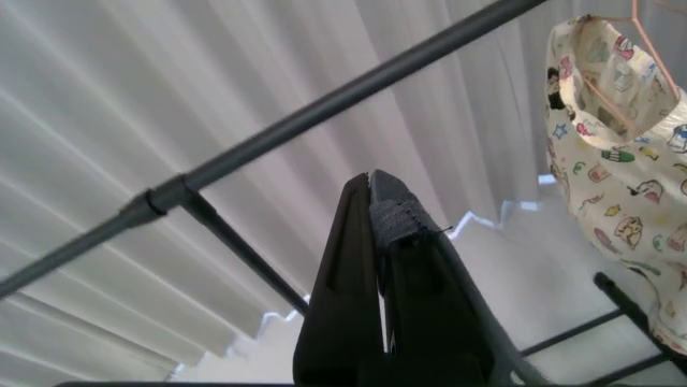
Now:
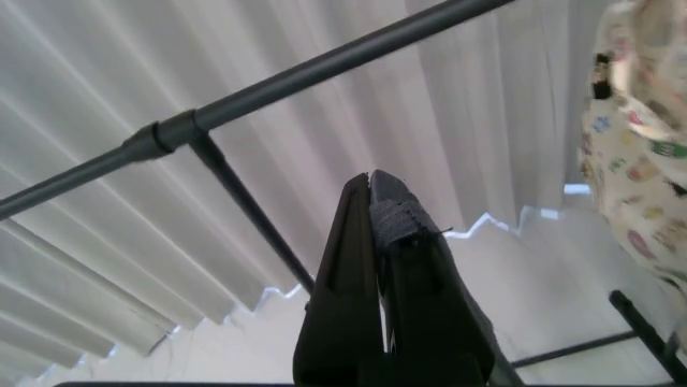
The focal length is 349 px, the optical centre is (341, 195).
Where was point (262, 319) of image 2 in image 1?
[264, 346]
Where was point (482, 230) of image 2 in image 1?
[467, 229]
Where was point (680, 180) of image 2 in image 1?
[629, 182]
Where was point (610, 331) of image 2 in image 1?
[598, 312]
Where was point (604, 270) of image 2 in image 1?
[586, 255]
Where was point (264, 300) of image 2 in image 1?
[265, 326]
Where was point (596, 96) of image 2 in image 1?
[552, 106]
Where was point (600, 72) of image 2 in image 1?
[553, 85]
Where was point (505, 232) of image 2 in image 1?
[488, 228]
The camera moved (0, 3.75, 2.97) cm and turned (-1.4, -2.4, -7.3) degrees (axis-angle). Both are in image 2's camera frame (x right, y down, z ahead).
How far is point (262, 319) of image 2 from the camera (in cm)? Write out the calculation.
In image 1: (264, 346)
Lens distortion: small
With the camera's turn undone = (264, 346) rotated by (1.4, 2.4, 7.3) degrees = (262, 325)
Shift in y = 325 - 319 = 6 px, too small to triangulate
Depth by eye: about 153.1 cm
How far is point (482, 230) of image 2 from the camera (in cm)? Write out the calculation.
In image 1: (467, 229)
Lens distortion: small
With the camera's turn undone = (467, 229) rotated by (1.4, 2.4, 7.3) degrees = (478, 238)
Shift in y = 238 - 230 = 8 px, too small to triangulate
Depth by eye: about 142.8 cm
